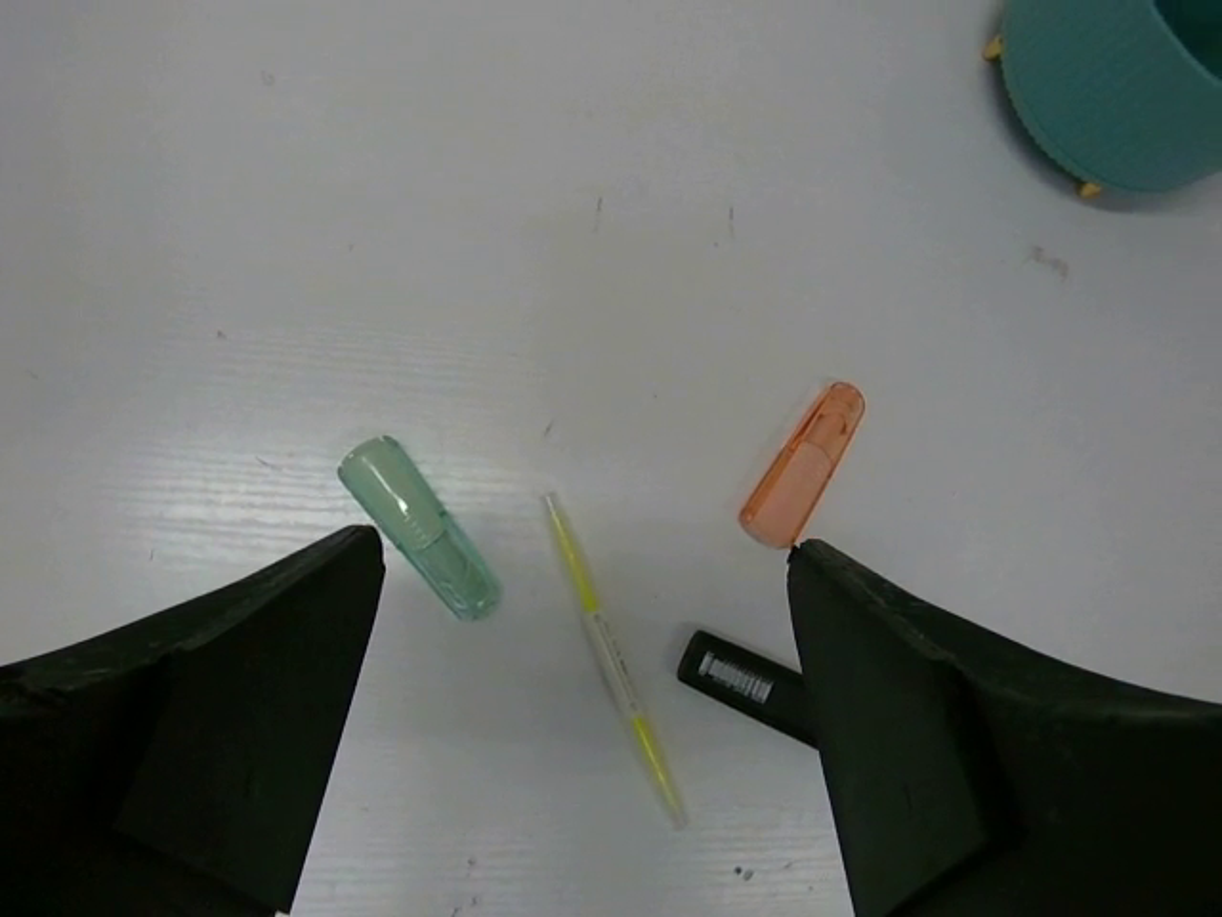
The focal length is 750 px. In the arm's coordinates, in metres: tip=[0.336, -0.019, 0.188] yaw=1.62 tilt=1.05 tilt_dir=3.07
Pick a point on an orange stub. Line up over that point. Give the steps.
Orange stub: pixel (778, 507)
Spot straight below the gripper: (514, 566)
Offset right in the image ≈ 0.114 m
Offset up in the image ≈ 0.027 m
Image right, in the arm's axes = (cos(yaw), sin(yaw)) = (cos(1.62), sin(1.62)) = (-0.049, 0.999)
Image up, in the arm's axes = (-sin(yaw), cos(yaw)) = (-0.999, -0.049)
Move = offset right × image right + offset up × image up = 0.114 × (-0.049, 0.999) + 0.027 × (-0.999, -0.049) = (-0.033, 0.113) m
Goal = tip + move = (0.336, -0.019) + (-0.033, 0.113) = (0.303, 0.094) m
Length of the move = √((-0.033)² + 0.113²) = 0.118 m
Lined up before moving (within 0.02 m)? 0.118 ≥ 0.02, so no
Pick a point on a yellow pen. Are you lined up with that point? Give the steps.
Yellow pen: pixel (600, 635)
Spot straight below the gripper: (514, 566)
Offset right in the image ≈ 0.037 m
Offset up in the image ≈ -0.028 m
Image right, in the arm's axes = (cos(yaw), sin(yaw)) = (cos(1.62), sin(1.62)) = (-0.049, 0.999)
Image up, in the arm's axes = (-sin(yaw), cos(yaw)) = (-0.999, -0.049)
Move = offset right × image right + offset up × image up = 0.037 × (-0.049, 0.999) + (-0.028) × (-0.999, -0.049) = (0.026, 0.038) m
Goal = tip + move = (0.336, -0.019) + (0.026, 0.038) = (0.362, 0.019) m
Length of the move = √(0.026² + 0.038²) = 0.046 m
Lined up (within 0.02 m)? 0.046 ≥ 0.02, so no
